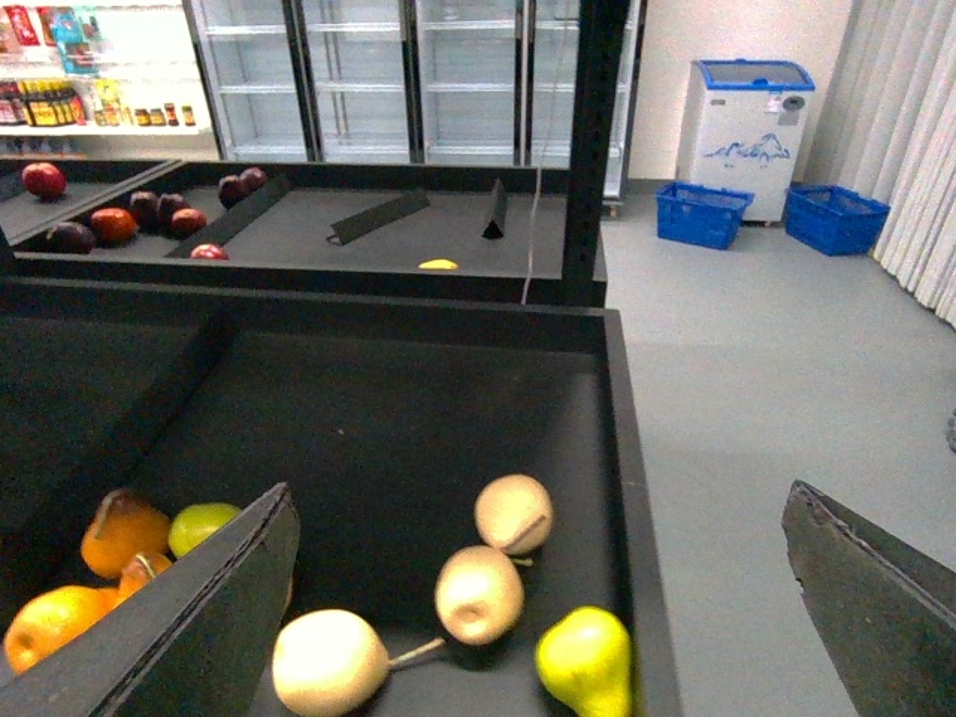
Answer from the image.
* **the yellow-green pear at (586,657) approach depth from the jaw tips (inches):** 7.6
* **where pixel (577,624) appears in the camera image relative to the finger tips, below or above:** below
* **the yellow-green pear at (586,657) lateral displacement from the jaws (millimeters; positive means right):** +71
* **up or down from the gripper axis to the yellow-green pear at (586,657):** down
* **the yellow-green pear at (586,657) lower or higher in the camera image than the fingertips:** lower
